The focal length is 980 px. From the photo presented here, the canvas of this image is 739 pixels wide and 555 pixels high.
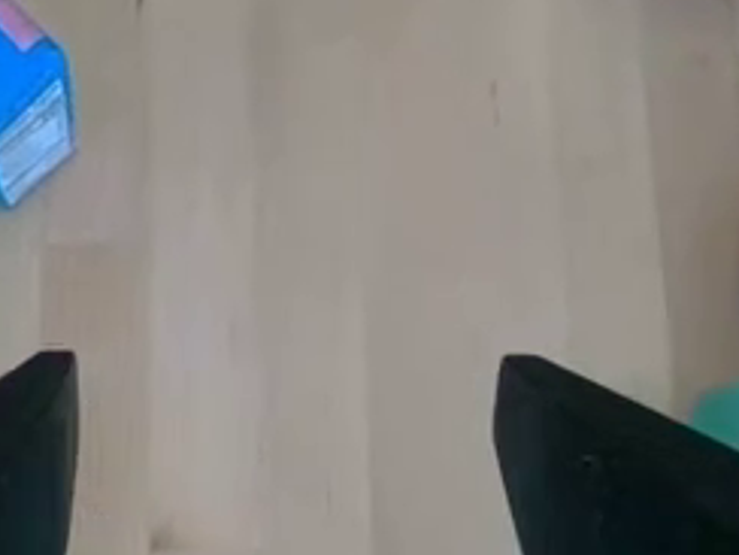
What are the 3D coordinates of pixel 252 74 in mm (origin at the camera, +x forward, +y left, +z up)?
(445, 54, 93)

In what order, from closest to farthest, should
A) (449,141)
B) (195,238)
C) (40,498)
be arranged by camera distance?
(40,498) < (195,238) < (449,141)

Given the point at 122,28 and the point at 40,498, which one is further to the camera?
the point at 122,28

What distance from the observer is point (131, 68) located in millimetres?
432

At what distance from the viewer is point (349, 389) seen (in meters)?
0.44

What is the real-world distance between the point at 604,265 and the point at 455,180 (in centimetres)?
7.8

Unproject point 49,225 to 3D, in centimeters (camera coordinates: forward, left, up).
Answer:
(41.4, 13.9, 2.2)

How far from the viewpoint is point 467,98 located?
469mm

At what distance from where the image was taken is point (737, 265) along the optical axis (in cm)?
48.8

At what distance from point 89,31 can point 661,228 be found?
279 mm

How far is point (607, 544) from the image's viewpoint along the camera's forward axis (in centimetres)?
8.8

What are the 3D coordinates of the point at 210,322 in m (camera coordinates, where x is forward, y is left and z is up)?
(0.425, 0.070, -0.020)

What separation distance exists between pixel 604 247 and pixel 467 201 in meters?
0.07

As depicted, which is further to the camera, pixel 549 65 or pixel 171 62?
pixel 549 65

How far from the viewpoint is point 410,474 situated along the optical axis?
1.434ft

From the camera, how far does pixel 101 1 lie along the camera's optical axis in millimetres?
433

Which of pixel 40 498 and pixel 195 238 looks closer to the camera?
pixel 40 498

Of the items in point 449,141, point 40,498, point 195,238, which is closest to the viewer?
point 40,498

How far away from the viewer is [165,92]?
434mm

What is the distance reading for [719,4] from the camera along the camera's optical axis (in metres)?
0.51

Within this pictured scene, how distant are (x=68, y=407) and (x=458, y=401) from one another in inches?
14.10

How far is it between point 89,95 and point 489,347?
21.1 centimetres

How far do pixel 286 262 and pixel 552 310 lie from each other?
12.3 centimetres
